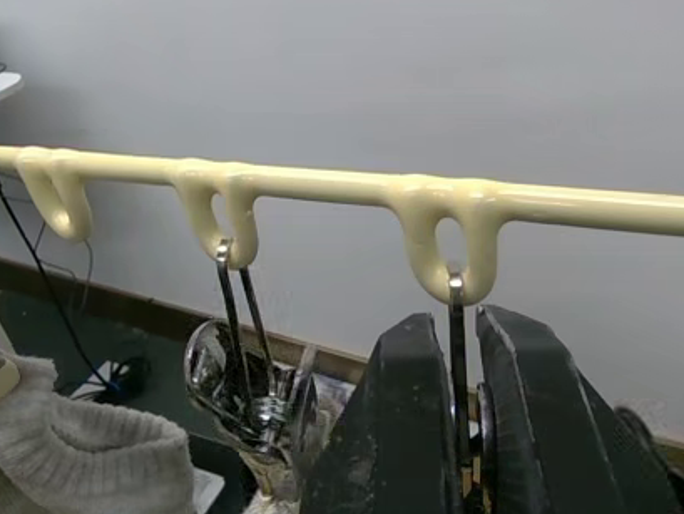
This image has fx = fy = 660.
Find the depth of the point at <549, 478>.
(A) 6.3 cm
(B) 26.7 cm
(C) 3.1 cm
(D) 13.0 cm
A
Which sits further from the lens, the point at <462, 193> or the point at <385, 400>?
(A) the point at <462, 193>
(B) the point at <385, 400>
A
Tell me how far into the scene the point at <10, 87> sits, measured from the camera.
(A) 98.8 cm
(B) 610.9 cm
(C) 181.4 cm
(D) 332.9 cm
A
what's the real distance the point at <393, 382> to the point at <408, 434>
0.9 cm
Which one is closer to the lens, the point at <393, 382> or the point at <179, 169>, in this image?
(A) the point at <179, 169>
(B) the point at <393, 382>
B
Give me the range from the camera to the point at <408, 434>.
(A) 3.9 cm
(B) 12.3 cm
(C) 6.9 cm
C
